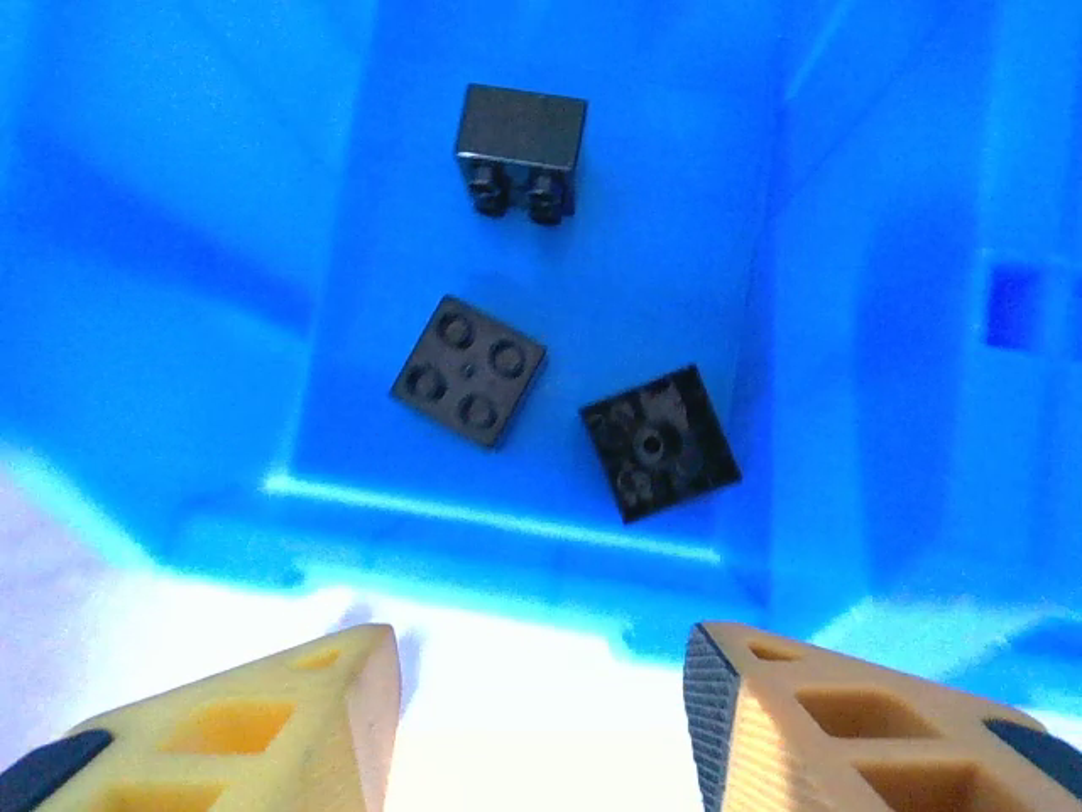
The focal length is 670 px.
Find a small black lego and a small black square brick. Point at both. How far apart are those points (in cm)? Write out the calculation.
Small black lego: pixel (519, 136), depth ~ 16.7 cm
Small black square brick: pixel (655, 432), depth ~ 17.4 cm
Offset in the image plane ~ 8.3 cm
Depth offset = 17.4 - 16.7 = 0.7 cm
Total distance = sqrt(offset in the image plane**2 + depth offset**2) = sqrt(8.3**2 + 0.7**2) = 8.3 cm
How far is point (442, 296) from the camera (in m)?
0.20
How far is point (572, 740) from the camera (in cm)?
18.9
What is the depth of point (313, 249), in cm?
19.3
